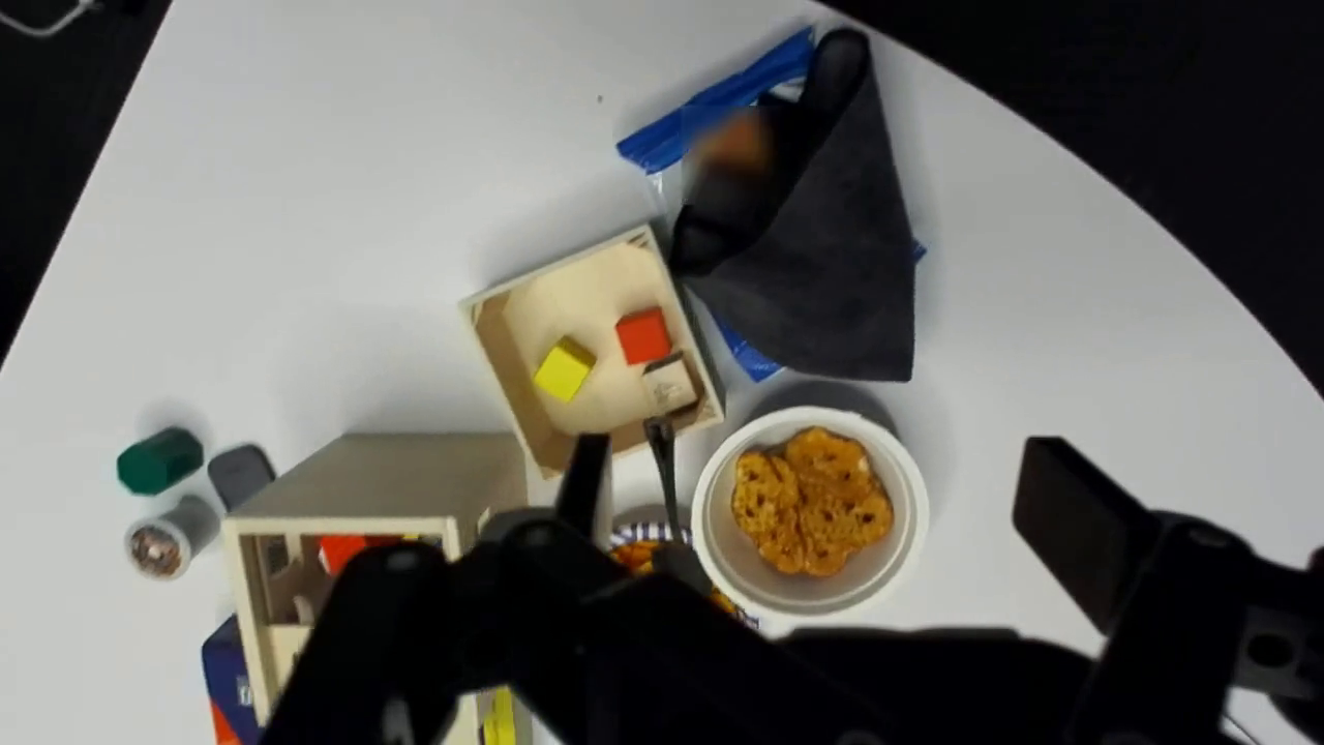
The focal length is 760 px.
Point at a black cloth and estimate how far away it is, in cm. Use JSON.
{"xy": [837, 270], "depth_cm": 43.2}
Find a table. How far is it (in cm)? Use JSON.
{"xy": [340, 207], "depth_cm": 52.9}
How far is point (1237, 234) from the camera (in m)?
1.17
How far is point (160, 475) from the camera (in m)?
0.56
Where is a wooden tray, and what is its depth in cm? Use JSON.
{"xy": [537, 311], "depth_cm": 53.5}
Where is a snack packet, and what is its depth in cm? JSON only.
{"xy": [717, 102], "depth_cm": 48.0}
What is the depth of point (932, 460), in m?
0.54
